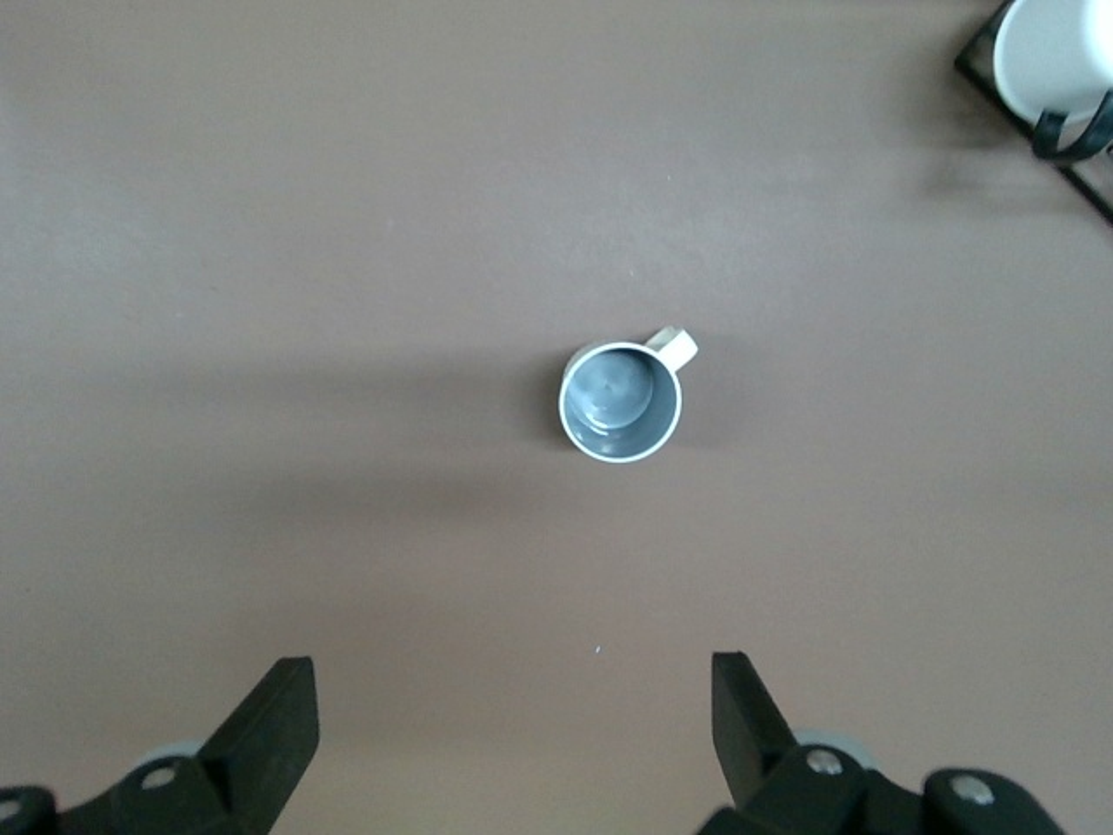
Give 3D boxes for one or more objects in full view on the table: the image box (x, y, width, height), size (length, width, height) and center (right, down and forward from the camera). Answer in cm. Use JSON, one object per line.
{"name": "white mug", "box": [558, 327, 139, 136], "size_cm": [11.0, 8.4, 7.2], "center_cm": [5.7, -1.7, 51.9]}

